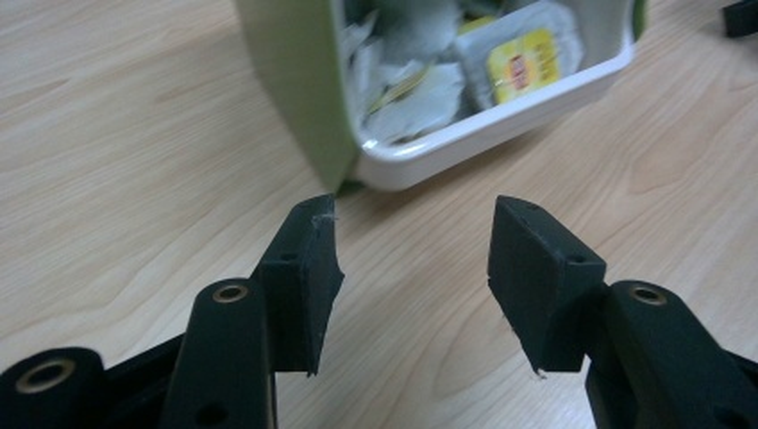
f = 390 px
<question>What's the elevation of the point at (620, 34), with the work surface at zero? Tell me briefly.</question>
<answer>It's 7 cm up.</answer>
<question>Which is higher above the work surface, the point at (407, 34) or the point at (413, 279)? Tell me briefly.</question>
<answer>It's the point at (407, 34).</answer>
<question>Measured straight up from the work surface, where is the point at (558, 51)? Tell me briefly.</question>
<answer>It's 6 cm up.</answer>
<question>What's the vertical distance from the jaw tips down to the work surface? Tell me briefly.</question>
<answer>The drop is 6 cm.</answer>
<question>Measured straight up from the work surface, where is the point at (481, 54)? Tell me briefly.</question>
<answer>Its height is 6 cm.</answer>
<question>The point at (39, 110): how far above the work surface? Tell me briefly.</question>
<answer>Its height is 0 cm.</answer>
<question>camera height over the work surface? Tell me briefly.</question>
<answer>The camera is at 16 cm.</answer>
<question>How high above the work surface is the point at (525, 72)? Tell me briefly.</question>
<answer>Its height is 5 cm.</answer>
